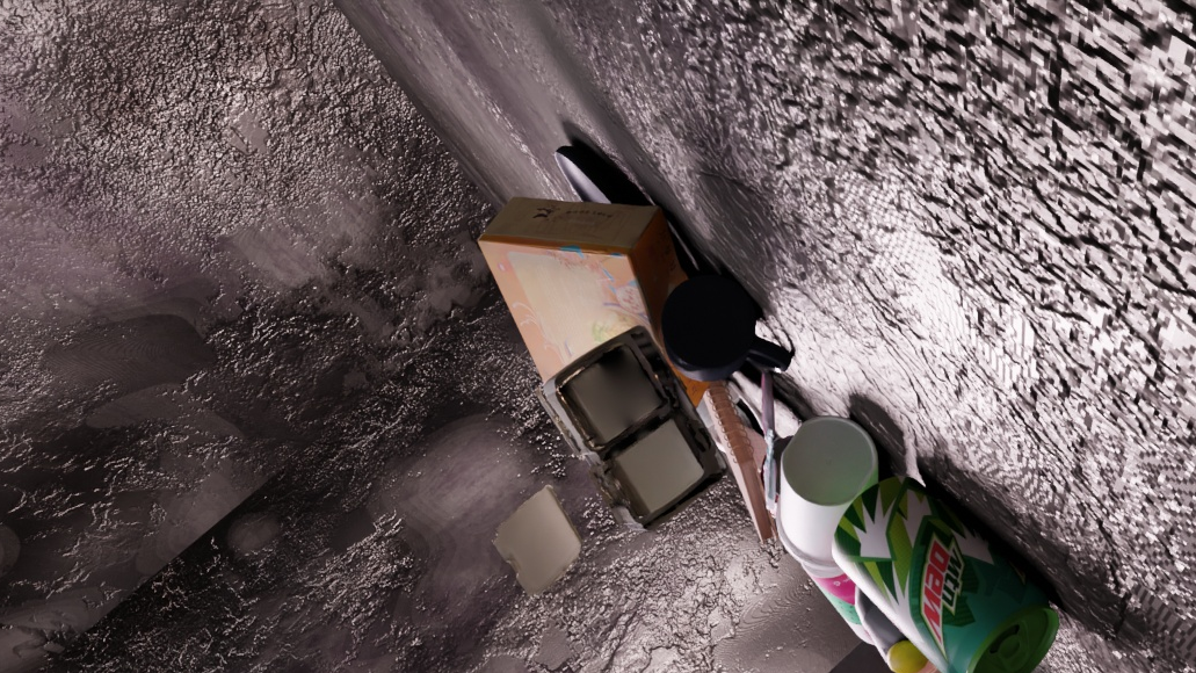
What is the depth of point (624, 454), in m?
0.795
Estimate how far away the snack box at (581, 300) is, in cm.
91.8
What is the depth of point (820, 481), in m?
0.836
